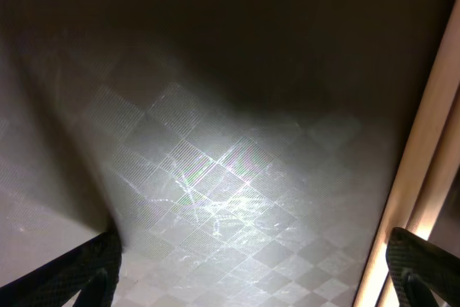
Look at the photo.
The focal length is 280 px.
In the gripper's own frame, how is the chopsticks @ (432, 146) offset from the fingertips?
57 mm to the right, then 37 mm up, then 7 mm forward
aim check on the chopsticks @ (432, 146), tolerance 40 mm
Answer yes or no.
no
